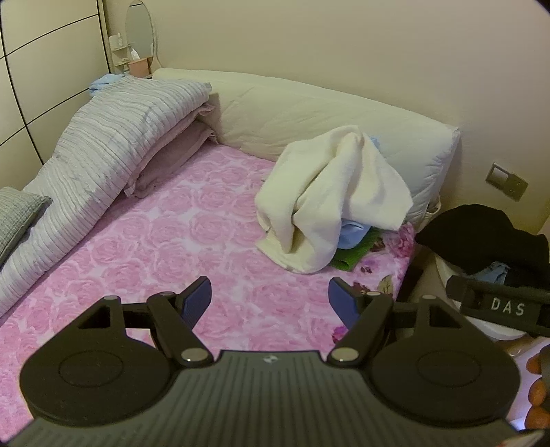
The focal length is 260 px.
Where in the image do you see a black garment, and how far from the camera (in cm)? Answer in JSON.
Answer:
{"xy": [481, 234], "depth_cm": 50.5}

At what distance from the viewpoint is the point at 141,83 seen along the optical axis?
91.8 centimetres

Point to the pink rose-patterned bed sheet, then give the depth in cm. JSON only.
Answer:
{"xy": [193, 237], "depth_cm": 72.1}

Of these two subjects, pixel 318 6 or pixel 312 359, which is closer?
pixel 312 359

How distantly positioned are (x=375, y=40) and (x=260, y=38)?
0.461 m

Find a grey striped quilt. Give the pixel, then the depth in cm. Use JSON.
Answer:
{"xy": [93, 162], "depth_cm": 71.8}

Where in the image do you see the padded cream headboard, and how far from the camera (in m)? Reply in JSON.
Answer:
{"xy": [309, 113], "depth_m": 0.775}

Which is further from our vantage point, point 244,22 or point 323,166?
point 244,22

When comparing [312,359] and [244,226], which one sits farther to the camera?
[244,226]

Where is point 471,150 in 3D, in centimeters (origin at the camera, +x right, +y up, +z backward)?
(67.2, 23.9, -63.8)

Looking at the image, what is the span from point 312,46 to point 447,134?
0.549 m

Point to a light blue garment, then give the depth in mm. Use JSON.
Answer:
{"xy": [352, 234], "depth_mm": 584}

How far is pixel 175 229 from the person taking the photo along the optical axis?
0.746 metres

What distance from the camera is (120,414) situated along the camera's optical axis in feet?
0.115

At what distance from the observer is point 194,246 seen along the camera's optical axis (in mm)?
700

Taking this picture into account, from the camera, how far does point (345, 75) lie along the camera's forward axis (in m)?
0.764

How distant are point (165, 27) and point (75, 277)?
1.317m

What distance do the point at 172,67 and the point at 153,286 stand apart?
48.88 inches

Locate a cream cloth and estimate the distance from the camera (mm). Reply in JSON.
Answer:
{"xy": [327, 196], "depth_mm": 502}

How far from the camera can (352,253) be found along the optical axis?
23.97 inches

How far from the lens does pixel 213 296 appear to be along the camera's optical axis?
590 mm

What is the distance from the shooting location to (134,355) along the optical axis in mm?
55

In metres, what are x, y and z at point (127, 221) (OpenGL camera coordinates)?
(-0.487, -0.002, -0.771)
